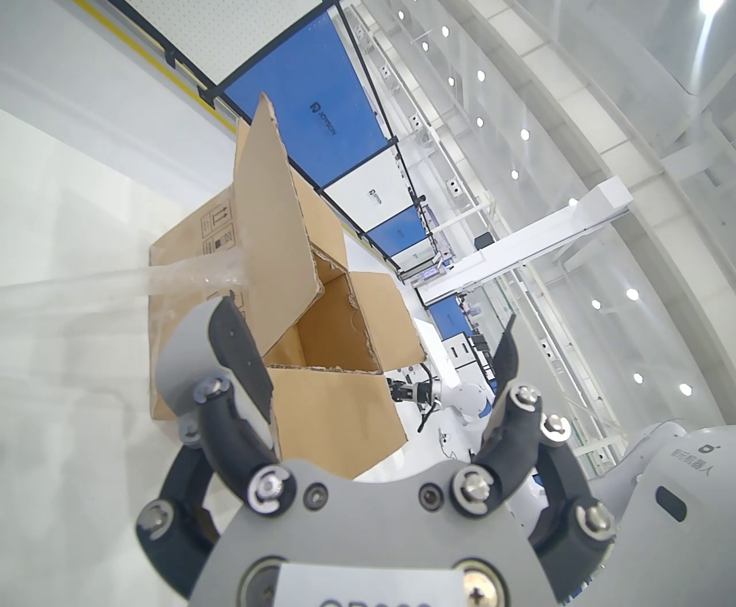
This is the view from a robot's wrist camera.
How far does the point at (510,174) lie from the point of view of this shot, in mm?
roughly 6397 millimeters
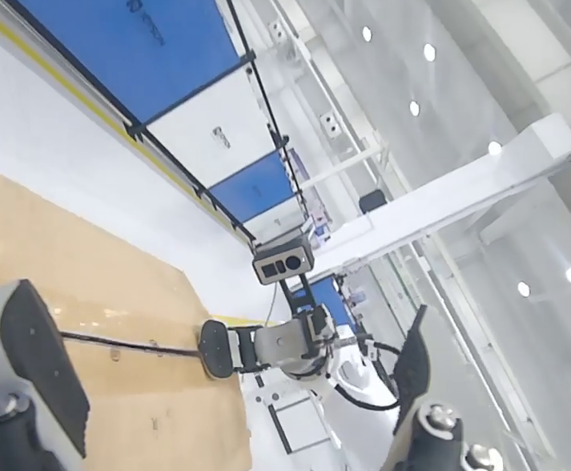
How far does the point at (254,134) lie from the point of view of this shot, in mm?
roughly 3874 millimeters
